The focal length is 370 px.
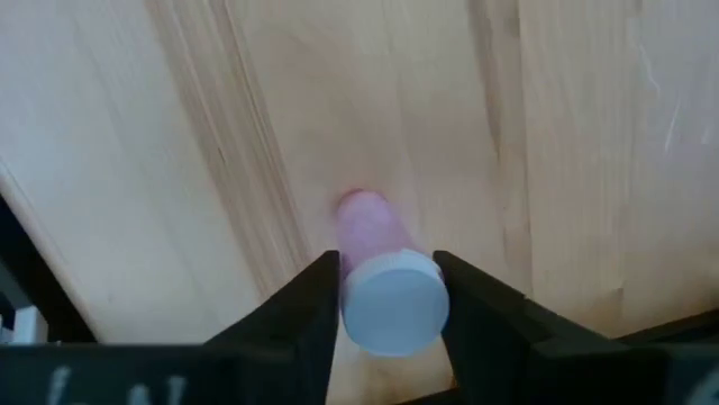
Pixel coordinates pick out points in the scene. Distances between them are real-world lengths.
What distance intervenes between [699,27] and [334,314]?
0.170m

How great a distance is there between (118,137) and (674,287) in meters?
0.265

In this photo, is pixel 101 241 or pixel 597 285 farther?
pixel 597 285

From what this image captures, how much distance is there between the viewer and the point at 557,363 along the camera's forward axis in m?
0.053

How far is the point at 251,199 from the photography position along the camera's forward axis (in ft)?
0.464

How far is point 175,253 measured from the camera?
147 mm

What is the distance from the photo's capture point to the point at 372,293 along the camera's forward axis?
8.0cm

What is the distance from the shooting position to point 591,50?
134 mm

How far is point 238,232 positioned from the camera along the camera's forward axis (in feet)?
0.480

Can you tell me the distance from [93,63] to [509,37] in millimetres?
141

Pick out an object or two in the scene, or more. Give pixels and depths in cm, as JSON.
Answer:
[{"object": "small pink bottle", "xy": [376, 264], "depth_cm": 8.0}]

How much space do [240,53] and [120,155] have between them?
58 millimetres

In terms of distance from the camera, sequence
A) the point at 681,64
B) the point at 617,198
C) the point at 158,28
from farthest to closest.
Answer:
the point at 617,198, the point at 681,64, the point at 158,28

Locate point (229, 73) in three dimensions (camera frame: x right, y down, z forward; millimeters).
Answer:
(-45, -43, 123)

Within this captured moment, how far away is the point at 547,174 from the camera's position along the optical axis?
6.00 inches

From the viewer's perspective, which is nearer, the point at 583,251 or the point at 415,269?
the point at 415,269

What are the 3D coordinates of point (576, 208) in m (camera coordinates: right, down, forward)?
(0.096, 0.004, 0.161)

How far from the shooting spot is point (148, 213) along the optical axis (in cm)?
13.9
